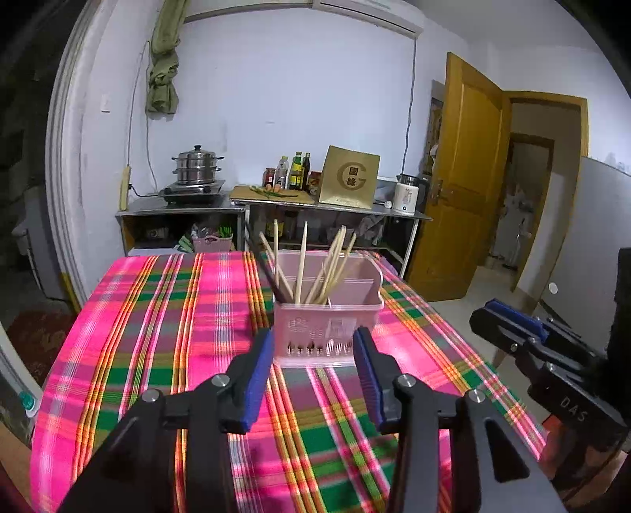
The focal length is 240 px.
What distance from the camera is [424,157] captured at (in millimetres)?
1639

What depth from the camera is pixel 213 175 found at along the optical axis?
1218mm

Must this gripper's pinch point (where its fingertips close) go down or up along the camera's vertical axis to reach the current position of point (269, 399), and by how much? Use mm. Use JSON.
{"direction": "down", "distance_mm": 131}

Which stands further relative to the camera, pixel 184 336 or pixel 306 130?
pixel 306 130

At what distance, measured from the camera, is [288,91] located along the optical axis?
4.151 feet

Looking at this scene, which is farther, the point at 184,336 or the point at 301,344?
the point at 184,336

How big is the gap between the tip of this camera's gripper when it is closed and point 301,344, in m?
0.205

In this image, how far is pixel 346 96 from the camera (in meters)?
1.337

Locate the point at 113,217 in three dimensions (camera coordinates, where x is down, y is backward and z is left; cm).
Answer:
(-28.0, -92.3, 102.6)

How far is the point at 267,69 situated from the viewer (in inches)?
45.53

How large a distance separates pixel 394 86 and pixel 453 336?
1.769m

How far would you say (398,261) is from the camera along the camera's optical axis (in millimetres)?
1590

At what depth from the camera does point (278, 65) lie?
115.3 cm

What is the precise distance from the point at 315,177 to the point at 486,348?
68.27 inches

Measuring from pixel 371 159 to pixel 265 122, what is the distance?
0.745 meters

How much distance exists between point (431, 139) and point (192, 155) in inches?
67.21

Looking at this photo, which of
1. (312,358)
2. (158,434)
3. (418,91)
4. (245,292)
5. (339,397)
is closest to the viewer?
(158,434)

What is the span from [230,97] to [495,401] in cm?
183.1

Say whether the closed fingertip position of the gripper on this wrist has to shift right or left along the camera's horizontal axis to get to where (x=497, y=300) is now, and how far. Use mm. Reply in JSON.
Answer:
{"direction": "right", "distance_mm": 146}

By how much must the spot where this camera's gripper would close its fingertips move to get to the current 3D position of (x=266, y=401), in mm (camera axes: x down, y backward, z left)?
(133, -146, 58)

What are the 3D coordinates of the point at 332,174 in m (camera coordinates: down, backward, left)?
(-0.500, -1.181, -0.105)

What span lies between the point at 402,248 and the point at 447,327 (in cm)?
120.7

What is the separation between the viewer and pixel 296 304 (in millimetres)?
327

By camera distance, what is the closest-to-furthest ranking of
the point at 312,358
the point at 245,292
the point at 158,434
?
the point at 158,434 < the point at 312,358 < the point at 245,292

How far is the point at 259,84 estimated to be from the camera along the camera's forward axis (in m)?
1.203

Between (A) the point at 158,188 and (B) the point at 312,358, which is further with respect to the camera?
(A) the point at 158,188

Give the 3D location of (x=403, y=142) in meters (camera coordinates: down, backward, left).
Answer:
(-0.974, -1.557, -0.690)
